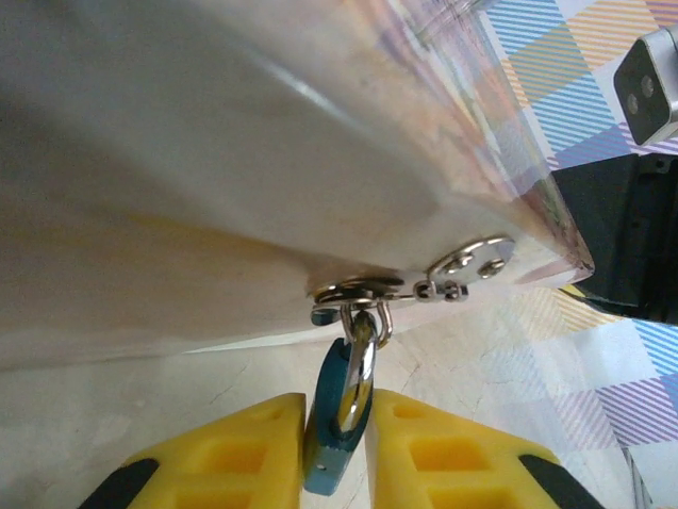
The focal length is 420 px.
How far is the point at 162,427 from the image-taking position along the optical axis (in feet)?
0.307

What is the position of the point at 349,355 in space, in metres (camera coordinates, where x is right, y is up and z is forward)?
(0.002, -0.019, 0.081)

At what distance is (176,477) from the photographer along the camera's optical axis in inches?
2.31

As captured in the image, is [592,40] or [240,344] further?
[592,40]

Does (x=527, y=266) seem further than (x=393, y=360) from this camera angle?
No

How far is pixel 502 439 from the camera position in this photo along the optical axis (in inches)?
2.71

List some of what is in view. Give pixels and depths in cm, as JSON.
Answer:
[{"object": "hasp", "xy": [370, 289], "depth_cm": 7.7}, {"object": "tiny blue padlock", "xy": [339, 420], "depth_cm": 7.8}]

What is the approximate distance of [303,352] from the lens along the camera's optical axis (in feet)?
0.461

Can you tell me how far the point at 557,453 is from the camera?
12.76 inches

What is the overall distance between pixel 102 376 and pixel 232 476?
0.150ft

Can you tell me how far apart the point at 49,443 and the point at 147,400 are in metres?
0.020

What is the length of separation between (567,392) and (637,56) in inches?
13.89

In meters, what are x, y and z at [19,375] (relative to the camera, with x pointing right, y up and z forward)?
(-0.060, -0.023, 0.076)

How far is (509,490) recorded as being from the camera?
0.056 metres

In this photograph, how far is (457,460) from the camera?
0.071 m

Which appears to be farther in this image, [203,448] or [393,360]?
[393,360]

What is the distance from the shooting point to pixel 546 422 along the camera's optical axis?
33.1cm

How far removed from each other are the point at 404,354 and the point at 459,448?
0.125m
